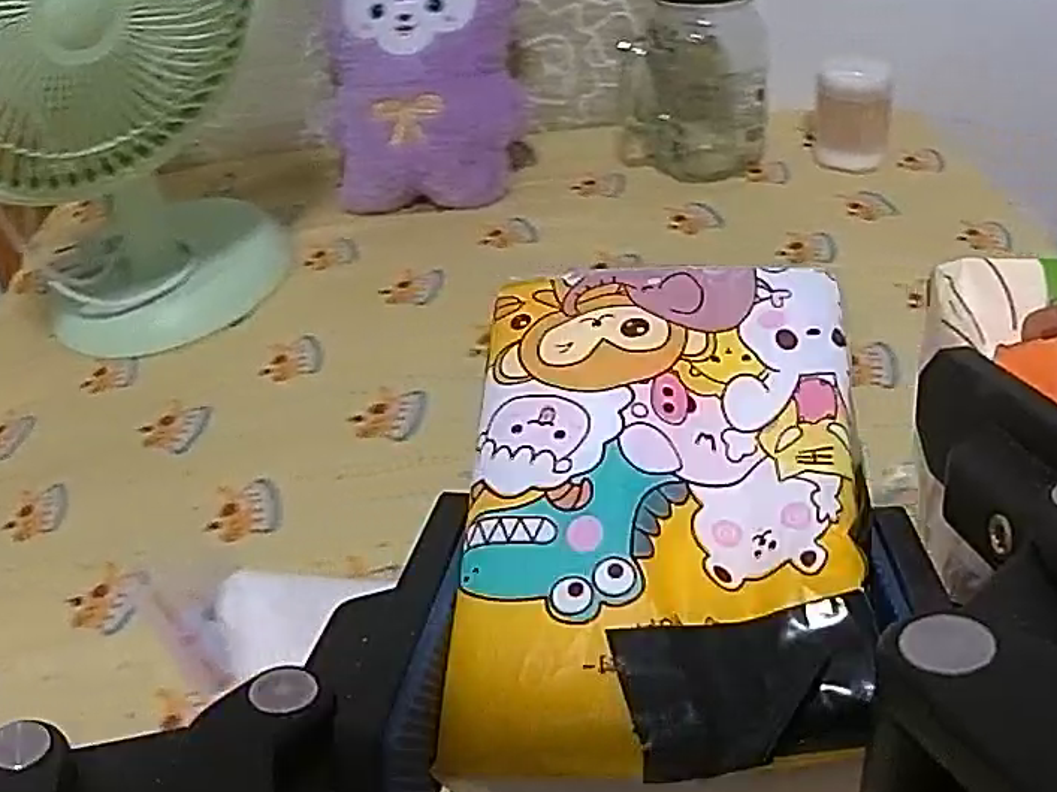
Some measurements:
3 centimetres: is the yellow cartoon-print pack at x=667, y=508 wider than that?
Yes.
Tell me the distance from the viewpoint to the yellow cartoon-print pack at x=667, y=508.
It's roughly 10.4 centimetres from the lens.
